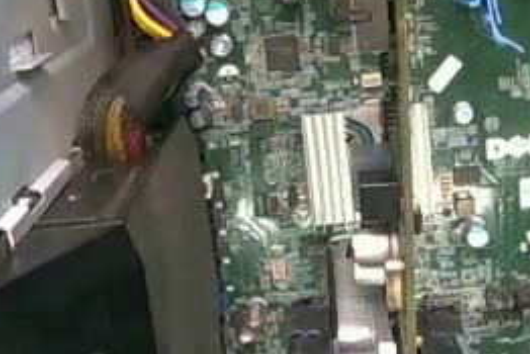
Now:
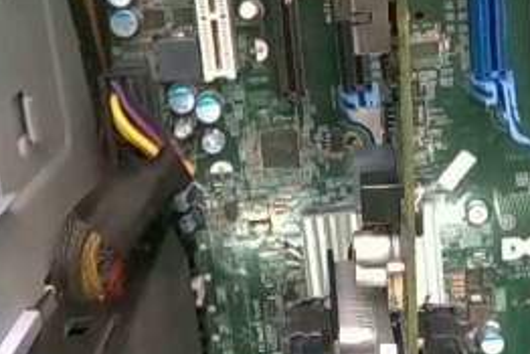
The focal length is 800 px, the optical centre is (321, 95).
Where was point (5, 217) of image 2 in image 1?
[41, 70]
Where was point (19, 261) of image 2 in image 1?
[52, 116]
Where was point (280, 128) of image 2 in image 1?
[282, 34]
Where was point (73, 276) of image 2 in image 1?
[99, 135]
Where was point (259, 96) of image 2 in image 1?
[264, 3]
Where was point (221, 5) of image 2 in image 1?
out of view
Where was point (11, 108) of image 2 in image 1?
out of view
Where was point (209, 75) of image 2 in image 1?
out of view
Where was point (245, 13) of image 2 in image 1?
out of view
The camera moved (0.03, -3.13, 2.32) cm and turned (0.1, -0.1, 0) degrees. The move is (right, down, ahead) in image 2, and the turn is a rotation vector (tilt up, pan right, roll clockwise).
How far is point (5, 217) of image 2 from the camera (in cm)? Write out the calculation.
Same point in image 1: (41, 70)
Lens distortion: small
Without the rotation = (41, 70) rotated by (-0.1, 0.1, 0) degrees = (43, 71)
Disparity in y = 71 - 217 = -146 px
Pixels from centre = 71 - 95 = -24 px
Depth = (focal length * move down - pixels from centre * move ahead) / disparity = (800 * (-3.13) - (-24) * 2.32) / (-146) = (-2504 - (-55.68)) / (-146) = -2448.32 / (-146) = 16.8 cm
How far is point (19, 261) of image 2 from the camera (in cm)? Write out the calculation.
Same point in image 1: (52, 116)
Lens distortion: small
Without the rotation = (52, 116) rotated by (-0.1, 0.1, 0) degrees = (54, 117)
Disparity in y = 117 - 261 = -144 px
Pixels from centre = 117 - 95 = 22 px
Depth = (focal length * move down - pixels from centre * move ahead) / disparity = (800 * (-3.13) - 22 * 2.32) / (-144) = (-2504 - 51.04) / (-144) = -2555.04 / (-144) = 17.7 cm
